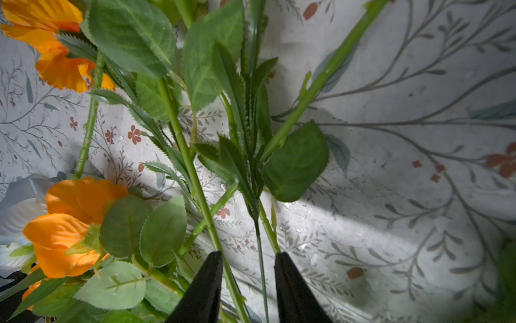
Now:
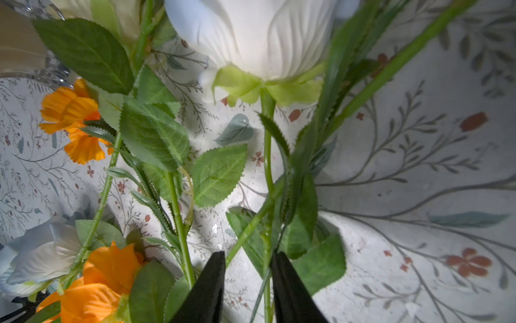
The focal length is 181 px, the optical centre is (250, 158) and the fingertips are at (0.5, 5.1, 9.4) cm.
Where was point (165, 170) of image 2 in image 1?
[154, 78]
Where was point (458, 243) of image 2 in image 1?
[503, 139]
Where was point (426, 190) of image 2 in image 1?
[469, 79]
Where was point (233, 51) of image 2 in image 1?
out of view
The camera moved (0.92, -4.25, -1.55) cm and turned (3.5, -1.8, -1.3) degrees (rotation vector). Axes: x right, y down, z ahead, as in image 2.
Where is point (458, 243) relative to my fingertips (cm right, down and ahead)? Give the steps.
In image 1: (503, 139)
Lens distortion: small
Without the rotation = (503, 139) rotated by (-3.5, 1.8, 1.3) degrees = (520, 156)
Disparity in y = 156 - 243 = -87 px
Pixels from centre = 156 - 158 = -2 px
Depth = (focal length * move down - pixels from centre * move ahead) / disparity = (181 * (-4.25) - (-2) * (-1.55)) / (-87) = (-769.25 - 3.1) / (-87) = -772.35 / (-87) = 8.9 cm
Right of the camera: about 10.3 cm
Down from the camera: about 3.9 cm
From the fingertips = (right, down, depth) - fingertips = (10.3, 3.9, 8.9) - (0.5, 5.1, 9.4) = (9.8, -1.2, -0.5) cm
Would the fingertips close on that exact spot? no
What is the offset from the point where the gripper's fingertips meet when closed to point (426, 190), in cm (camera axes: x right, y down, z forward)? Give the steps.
In image 1: (469, 79)
Lens distortion: small
Without the rotation = (469, 79) rotated by (-3.5, 1.8, 1.3) degrees = (480, 94)
Disparity in y = 94 - 190 = -96 px
Pixels from centre = 94 - 158 = -64 px
Depth = (focal length * move down - pixels from centre * move ahead) / disparity = (181 * (-4.25) - (-64) * (-1.55)) / (-96) = (-769.25 - 99.2) / (-96) = -868.45 / (-96) = 9.0 cm
Right of the camera = (x - centre x) * depth / focal length = (426 - 250) * 9.0 / 181 = 8.8 cm
Down from the camera = (y - centre y) * depth / focal length = (190 - 158) * 9.0 / 181 = 1.6 cm
From the fingertips = (right, down, depth) - fingertips = (8.8, 1.6, 9.0) - (0.5, 5.1, 9.4) = (8.3, -3.5, -0.4) cm
Would the fingertips close on that exact spot? no
